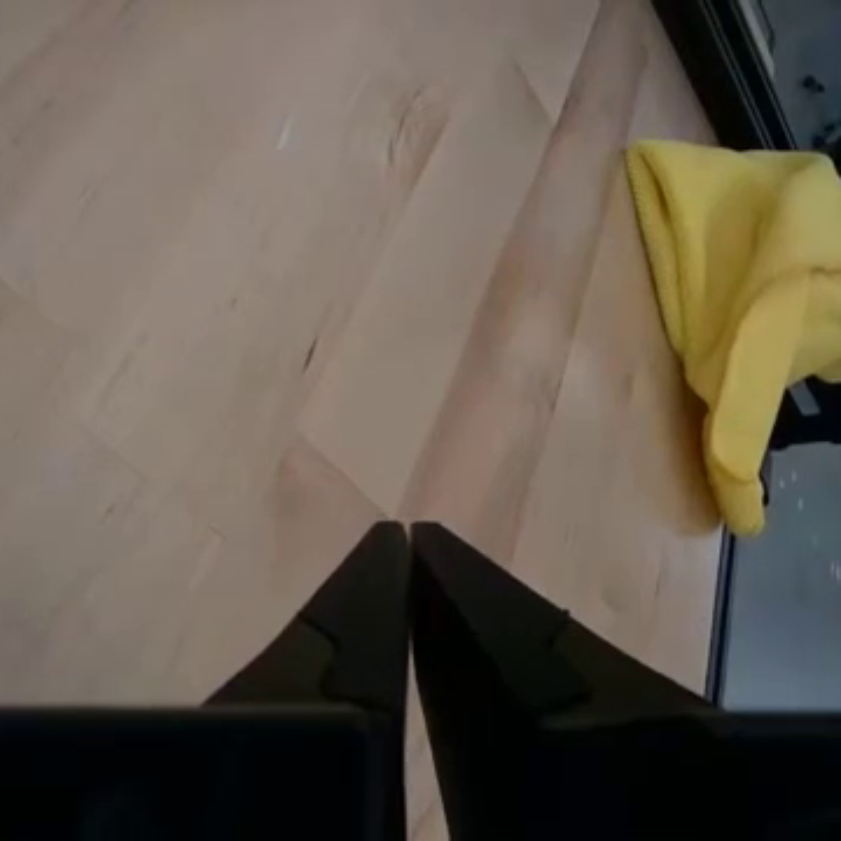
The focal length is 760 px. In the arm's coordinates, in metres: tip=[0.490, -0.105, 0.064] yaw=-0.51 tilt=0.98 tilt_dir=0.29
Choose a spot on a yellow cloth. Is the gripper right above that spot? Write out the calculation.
Yellow cloth: pixel (776, 311)
Going straight down, the gripper lands at: (167, 587)
Offset right in the picture ≈ 0.256 m
Offset up in the picture ≈ 0.130 m
Picture right, in the arm's axes = (cos(yaw), sin(yaw)) = (cos(-0.51), sin(-0.51)) = (0.873, -0.488)
Picture up, in the arm's axes = (-sin(yaw), cos(yaw)) = (0.488, 0.873)
Move = offset right × picture right + offset up × picture up = 0.256 × (0.873, -0.488) + 0.130 × (0.488, 0.873) = (0.287, -0.011) m
Target = tip + move = (0.490, -0.105) + (0.287, -0.011) = (0.777, -0.116) m
Distance to move = √(0.287² + (-0.011)²) = 0.287 m
Lined up (within 0.02 m)? 0.287 ≥ 0.02, so no
